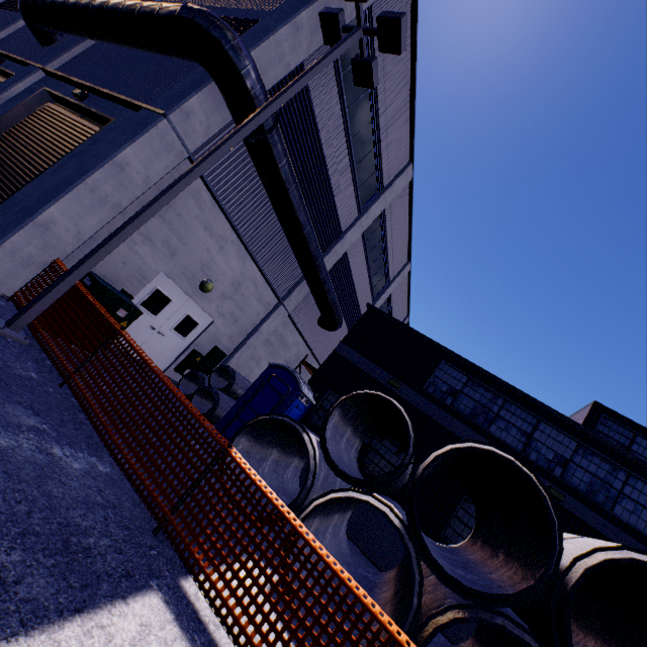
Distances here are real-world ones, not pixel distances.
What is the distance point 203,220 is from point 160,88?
3.39m

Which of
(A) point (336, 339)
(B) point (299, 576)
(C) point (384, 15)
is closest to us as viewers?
(B) point (299, 576)

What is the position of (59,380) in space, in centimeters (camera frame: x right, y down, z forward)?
(-438, 95, 536)

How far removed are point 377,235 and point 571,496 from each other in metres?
14.0

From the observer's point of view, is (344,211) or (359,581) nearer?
(359,581)

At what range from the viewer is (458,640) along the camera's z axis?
919 cm

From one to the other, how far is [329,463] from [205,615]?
12.5ft

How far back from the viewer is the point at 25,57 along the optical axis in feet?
41.3

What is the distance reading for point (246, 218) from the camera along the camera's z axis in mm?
10578

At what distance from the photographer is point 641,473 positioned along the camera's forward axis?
10.0 metres

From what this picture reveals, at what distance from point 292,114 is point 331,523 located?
1126 centimetres

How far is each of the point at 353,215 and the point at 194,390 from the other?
1028 cm

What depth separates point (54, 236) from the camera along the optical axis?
22.2 feet

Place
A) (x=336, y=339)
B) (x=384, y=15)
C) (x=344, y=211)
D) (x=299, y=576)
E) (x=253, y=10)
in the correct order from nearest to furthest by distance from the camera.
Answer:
(x=299, y=576) < (x=384, y=15) < (x=253, y=10) < (x=344, y=211) < (x=336, y=339)

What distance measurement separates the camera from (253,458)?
308 inches

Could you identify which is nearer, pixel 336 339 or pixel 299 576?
pixel 299 576

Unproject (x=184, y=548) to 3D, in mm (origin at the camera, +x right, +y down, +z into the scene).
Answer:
(-1563, 2530, 3639)

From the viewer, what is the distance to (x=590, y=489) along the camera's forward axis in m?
10.2

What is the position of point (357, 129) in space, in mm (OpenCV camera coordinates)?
(1325, -7574, 12656)

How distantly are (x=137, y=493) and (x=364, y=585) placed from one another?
19.4 feet

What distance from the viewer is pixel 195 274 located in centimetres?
1016

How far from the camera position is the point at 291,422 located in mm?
6793

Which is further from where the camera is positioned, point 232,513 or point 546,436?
point 546,436
